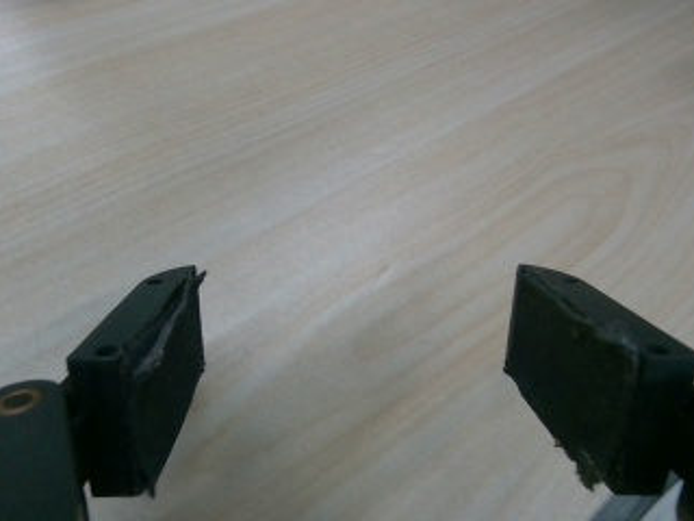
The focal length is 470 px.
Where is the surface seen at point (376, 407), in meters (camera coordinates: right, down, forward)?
(0.007, 0.038, 0.121)

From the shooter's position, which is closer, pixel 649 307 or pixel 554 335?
pixel 554 335

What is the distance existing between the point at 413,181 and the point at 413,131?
2.1 centimetres

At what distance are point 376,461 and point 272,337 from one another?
0.131ft

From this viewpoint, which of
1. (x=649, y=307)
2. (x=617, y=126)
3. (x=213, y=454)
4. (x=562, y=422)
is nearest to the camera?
(x=562, y=422)

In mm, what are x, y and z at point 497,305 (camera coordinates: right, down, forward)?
(44, 13, 143)

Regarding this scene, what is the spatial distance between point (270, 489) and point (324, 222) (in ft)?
0.242

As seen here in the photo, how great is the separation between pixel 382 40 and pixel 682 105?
0.131 meters

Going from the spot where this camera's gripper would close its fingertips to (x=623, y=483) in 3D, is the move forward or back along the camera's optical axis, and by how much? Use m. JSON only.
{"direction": "back", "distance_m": 0.043}

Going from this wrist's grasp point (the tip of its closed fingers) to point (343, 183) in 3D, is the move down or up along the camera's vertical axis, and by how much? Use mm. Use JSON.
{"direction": "up", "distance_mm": 32}

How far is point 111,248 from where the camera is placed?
123mm

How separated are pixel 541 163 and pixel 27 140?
168 mm

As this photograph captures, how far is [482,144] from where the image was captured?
0.558ft

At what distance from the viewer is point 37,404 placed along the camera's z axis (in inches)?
2.28

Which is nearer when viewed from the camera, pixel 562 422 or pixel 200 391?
pixel 562 422

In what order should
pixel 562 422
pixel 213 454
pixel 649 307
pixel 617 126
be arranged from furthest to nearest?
1. pixel 617 126
2. pixel 649 307
3. pixel 213 454
4. pixel 562 422

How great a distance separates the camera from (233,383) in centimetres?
11.5

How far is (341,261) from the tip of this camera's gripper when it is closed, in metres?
0.025

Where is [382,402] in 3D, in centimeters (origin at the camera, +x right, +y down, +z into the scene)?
(0.9, 3.7, 12.2)

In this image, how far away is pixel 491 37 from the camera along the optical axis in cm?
19.8

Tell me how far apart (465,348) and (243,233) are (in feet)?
0.231

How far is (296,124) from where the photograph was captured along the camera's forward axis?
0.510 ft

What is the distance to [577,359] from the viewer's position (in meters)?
0.077

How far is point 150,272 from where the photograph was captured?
0.403 feet

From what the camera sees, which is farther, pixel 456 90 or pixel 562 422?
pixel 456 90

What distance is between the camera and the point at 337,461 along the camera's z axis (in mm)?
113

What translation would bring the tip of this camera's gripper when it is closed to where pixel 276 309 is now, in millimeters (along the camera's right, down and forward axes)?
(-22, 6, 13)
